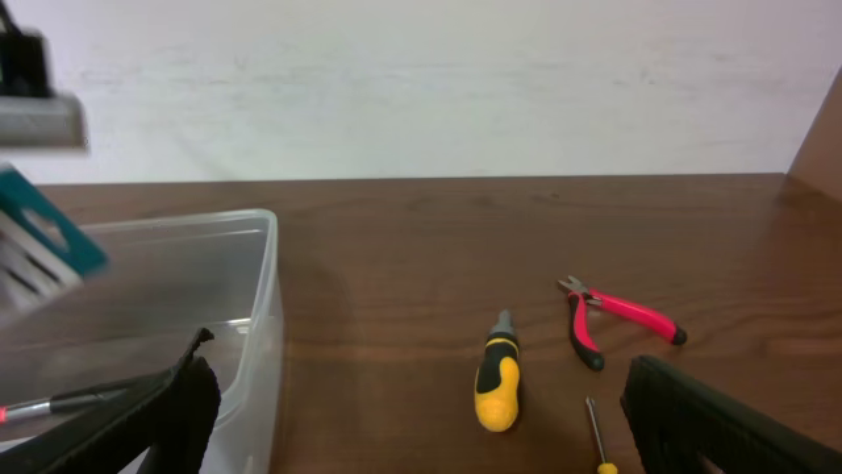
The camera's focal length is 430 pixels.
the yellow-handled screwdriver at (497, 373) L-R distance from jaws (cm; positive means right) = +5.1
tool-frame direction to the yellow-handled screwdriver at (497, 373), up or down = down
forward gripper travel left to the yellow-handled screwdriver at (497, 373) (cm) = 14.0
